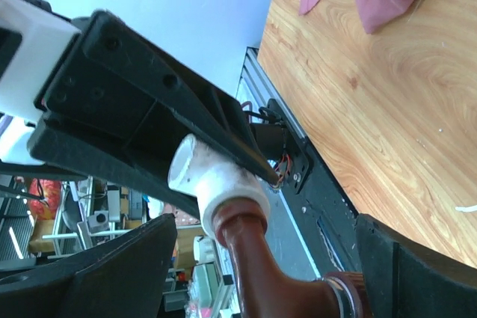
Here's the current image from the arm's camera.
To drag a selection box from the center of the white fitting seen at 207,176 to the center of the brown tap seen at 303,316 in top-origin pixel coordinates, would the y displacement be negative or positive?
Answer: positive
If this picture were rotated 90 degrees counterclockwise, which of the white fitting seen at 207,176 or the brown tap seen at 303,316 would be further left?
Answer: the white fitting
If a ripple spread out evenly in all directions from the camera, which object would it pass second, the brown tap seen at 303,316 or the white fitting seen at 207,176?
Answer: the white fitting
